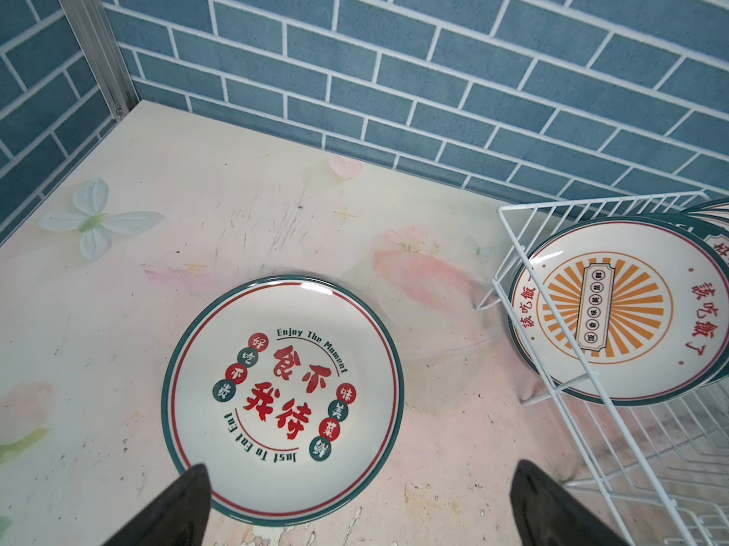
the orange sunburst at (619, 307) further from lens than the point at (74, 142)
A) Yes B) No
B)
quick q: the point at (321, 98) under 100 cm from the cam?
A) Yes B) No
A)
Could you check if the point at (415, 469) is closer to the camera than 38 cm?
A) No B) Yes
B)
